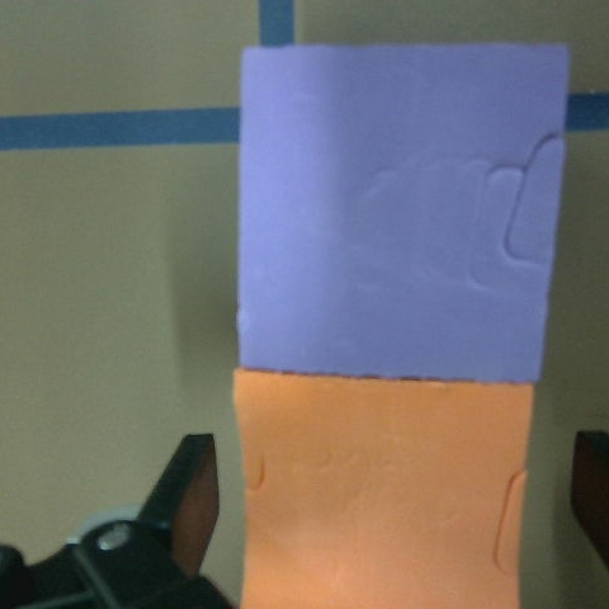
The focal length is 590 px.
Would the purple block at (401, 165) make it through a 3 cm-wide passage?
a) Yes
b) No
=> b) No
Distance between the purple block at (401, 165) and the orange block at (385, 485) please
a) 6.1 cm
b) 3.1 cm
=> a) 6.1 cm
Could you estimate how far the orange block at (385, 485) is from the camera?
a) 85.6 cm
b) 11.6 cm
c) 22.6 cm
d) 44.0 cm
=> b) 11.6 cm
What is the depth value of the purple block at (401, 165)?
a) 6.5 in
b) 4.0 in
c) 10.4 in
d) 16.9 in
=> b) 4.0 in
